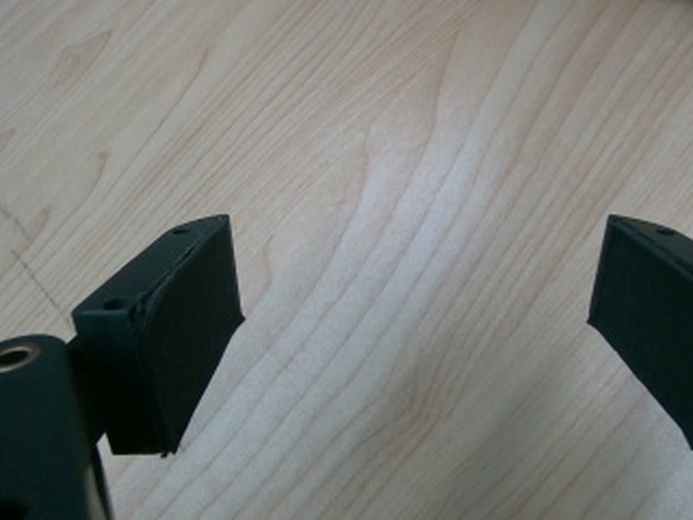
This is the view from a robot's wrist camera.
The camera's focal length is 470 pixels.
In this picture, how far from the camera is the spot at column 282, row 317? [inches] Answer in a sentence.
The distance from the camera to the spot at column 282, row 317 comes out to 6.1 inches.
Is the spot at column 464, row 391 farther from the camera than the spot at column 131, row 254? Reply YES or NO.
NO
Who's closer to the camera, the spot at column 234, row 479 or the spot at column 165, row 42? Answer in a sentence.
Of the spot at column 234, row 479 and the spot at column 165, row 42, the camera is closer to the spot at column 234, row 479.
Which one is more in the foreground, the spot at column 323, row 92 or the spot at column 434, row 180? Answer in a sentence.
In this photo, of the spot at column 323, row 92 and the spot at column 434, row 180, the one closer to the camera is the spot at column 434, row 180.
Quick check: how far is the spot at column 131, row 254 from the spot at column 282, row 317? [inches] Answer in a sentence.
Going straight from the spot at column 131, row 254 to the spot at column 282, row 317 covers 2.7 inches.
